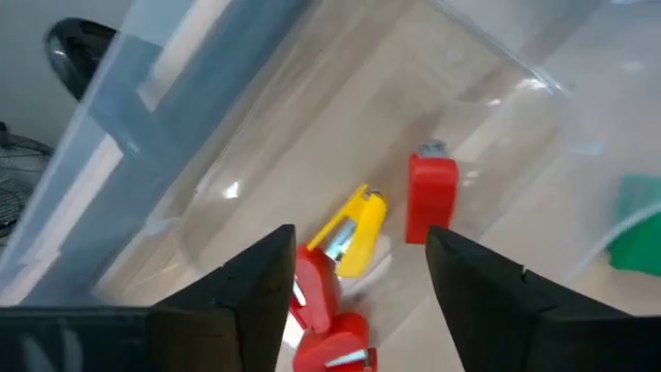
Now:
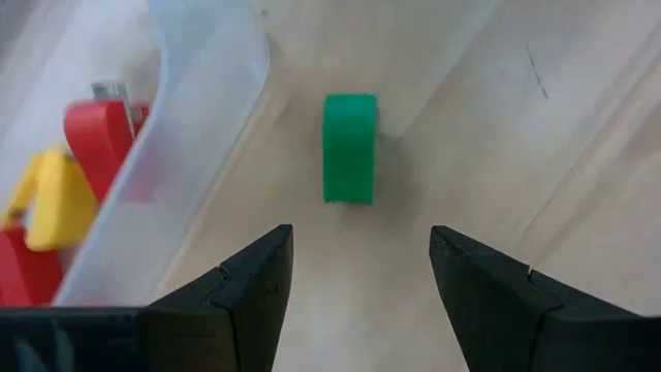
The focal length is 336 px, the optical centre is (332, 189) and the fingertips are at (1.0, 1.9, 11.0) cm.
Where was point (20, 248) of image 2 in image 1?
[326, 276]
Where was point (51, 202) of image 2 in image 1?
[366, 240]
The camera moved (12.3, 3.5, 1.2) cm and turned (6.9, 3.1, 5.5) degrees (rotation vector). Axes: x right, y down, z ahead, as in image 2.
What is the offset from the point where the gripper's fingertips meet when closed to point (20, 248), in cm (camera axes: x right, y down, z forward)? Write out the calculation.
Match in image 1: (326, 276)
Lens distortion: small
Without the rotation = (326, 276) rotated by (-6.9, -3.1, -5.5) degrees = (318, 322)
Parallax in x = 318 - 20 = 298 px
Pixels from centre = 318 - 332 = -14 px
Depth = (focal length * move right - pixels from centre * move ahead) / parallax = (336 * 12.3 - (-14) * 1.2) / 298 = (4132.8 - (-16.8)) / 298 = 4149.6 / 298 = 13.9 cm
Right of the camera: about -13.1 cm
Down from the camera: about 2.5 cm
Offset = (right, down, depth) - fingertips = (-13.1, 2.5, 13.9) - (1.0, 1.9, 11.0) = (-14.1, 0.6, 2.9) cm
Between the fingers? no
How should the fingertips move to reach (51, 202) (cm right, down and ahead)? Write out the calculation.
Match in image 1: (366, 240)
Lens distortion: small
Without the rotation = (366, 240) rotated by (-6.9, -3.1, -5.5) degrees = (355, 279)
Parallax in x = 355 - 51 = 304 px
Pixels from centre = 355 - 332 = 23 px
Depth = (focal length * move right - pixels from centre * move ahead) / parallax = (336 * 12.3 - 23 * 1.2) / 304 = (4132.8 - 27.6) / 304 = 4105.2 / 304 = 13.5 cm
Right of the camera: about -11.5 cm
Down from the camera: about 0.5 cm
Offset = (right, down, depth) - fingertips = (-11.5, 0.5, 13.5) - (1.0, 1.9, 11.0) = (-12.5, -1.4, 2.5) cm
Between the fingers? no
